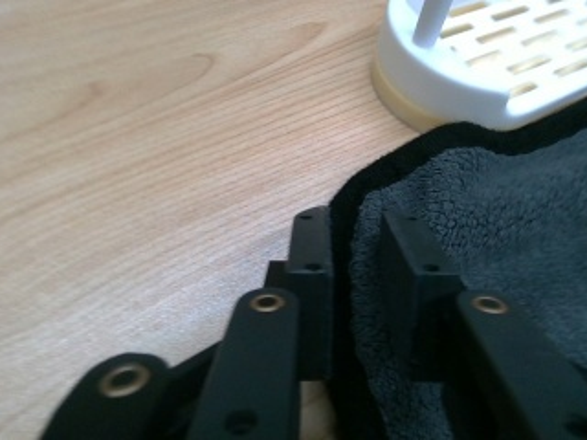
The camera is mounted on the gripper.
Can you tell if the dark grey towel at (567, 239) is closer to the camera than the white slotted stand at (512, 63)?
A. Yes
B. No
A.
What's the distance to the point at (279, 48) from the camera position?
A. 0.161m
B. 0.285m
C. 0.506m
A.
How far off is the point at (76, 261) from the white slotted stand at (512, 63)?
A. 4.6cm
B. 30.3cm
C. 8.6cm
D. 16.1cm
D.
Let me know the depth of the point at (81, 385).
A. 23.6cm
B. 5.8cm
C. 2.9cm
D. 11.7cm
B.
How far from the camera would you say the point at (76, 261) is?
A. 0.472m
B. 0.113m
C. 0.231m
B.
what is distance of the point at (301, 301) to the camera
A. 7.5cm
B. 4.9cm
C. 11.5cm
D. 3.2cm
A.
